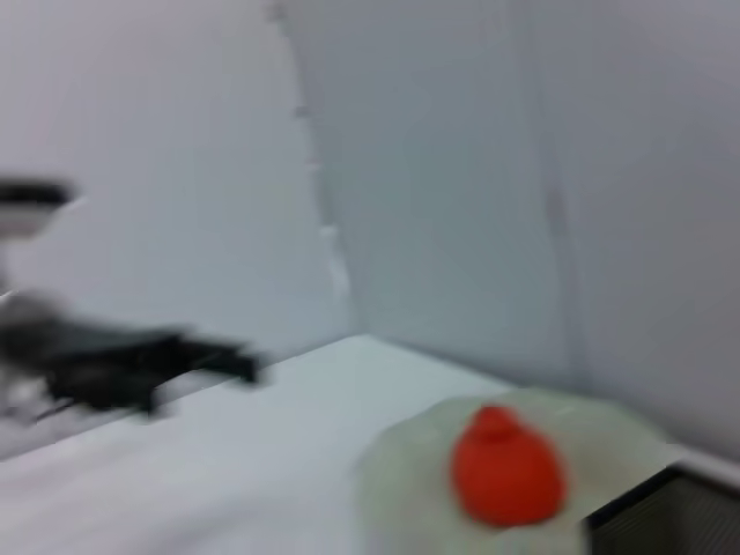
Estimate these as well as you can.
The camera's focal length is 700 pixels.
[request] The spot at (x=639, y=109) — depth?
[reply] 0.524 m
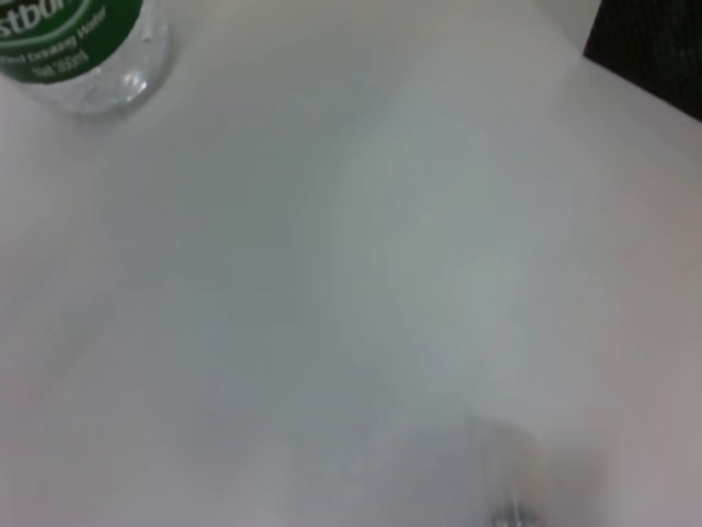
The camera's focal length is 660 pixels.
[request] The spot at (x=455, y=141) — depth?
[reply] 0.222 m
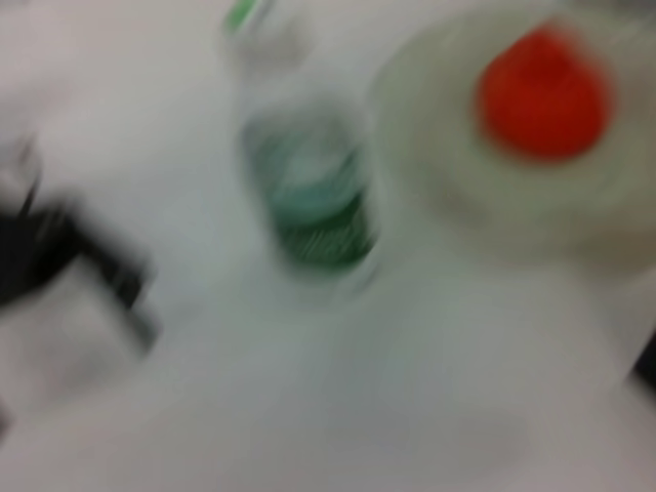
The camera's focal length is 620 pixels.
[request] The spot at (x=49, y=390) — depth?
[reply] 0.341 m
